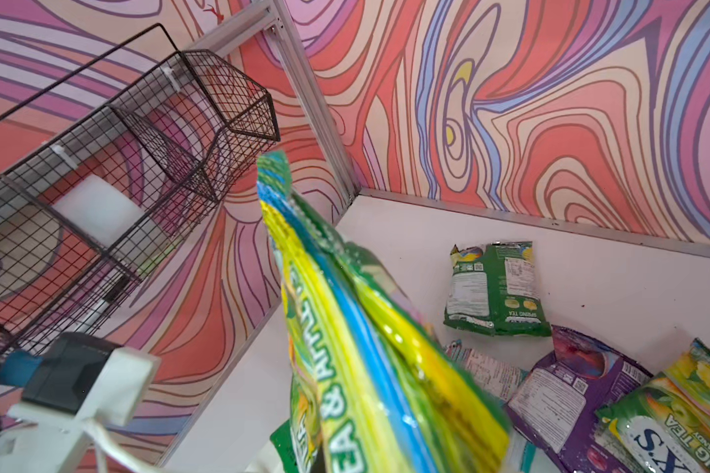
Q1. The purple pouch near (584, 375) would end up on which side, right or left, if the picture were turned through 360°?
a: right
b: left
A1. a

Q2. If y increases upward from the bottom of the image, is the y of the purple pouch near (584, 375) minus the y of the green snack pouch near (495, 304) negative or positive?
a: negative
b: positive
A2. a

